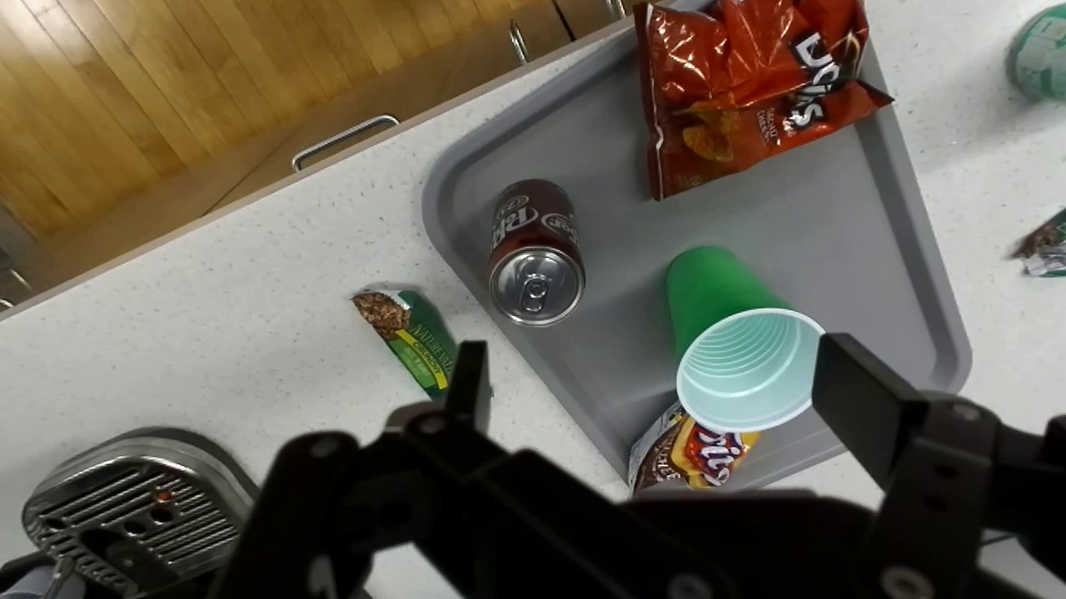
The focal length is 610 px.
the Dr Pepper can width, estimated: 5.1cm
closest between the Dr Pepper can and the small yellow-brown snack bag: The Dr Pepper can
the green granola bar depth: 46.1cm
